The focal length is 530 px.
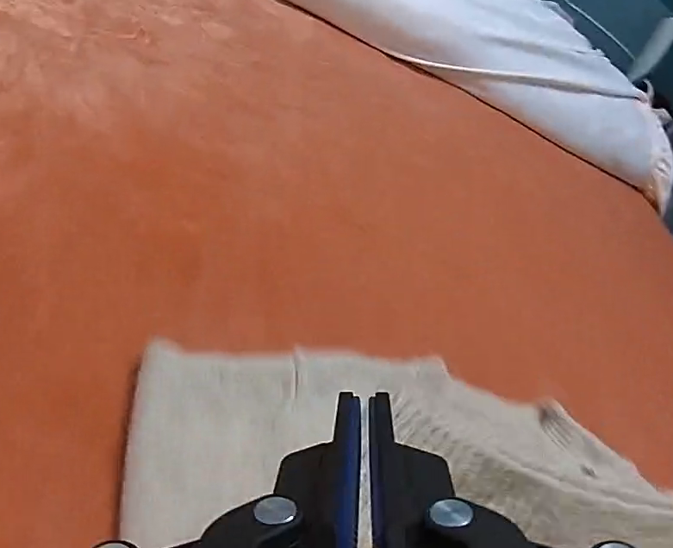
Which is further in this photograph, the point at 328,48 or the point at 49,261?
the point at 328,48

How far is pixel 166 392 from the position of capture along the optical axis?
294 mm

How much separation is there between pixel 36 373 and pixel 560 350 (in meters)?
0.54

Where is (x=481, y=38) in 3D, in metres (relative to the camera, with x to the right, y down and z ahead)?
(0.307, -0.507, 1.040)

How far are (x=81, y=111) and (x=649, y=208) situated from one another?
1633 millimetres

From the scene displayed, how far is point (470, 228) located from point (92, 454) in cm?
53.1

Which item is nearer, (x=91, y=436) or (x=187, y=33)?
(x=91, y=436)

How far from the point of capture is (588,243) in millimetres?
896

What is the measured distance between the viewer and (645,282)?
962 mm

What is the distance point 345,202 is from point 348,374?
0.736 feet

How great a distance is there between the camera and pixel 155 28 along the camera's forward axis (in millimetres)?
590

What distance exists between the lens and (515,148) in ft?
3.40

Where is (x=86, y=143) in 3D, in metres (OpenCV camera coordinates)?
(-0.210, -0.108, 0.404)

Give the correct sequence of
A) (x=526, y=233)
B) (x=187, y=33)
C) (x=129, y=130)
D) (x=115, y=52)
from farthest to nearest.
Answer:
(x=526, y=233), (x=187, y=33), (x=115, y=52), (x=129, y=130)

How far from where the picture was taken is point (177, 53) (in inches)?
22.71

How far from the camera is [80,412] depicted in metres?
0.27

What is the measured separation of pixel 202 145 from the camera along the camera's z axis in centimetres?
48.7

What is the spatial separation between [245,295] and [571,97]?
1177mm

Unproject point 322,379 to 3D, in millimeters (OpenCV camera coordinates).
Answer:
(-10, 73, 367)

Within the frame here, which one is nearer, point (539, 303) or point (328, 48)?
point (539, 303)

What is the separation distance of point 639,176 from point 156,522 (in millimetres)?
1634

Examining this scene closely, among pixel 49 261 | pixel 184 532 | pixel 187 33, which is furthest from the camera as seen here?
pixel 187 33

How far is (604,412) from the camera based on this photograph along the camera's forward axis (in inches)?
21.80
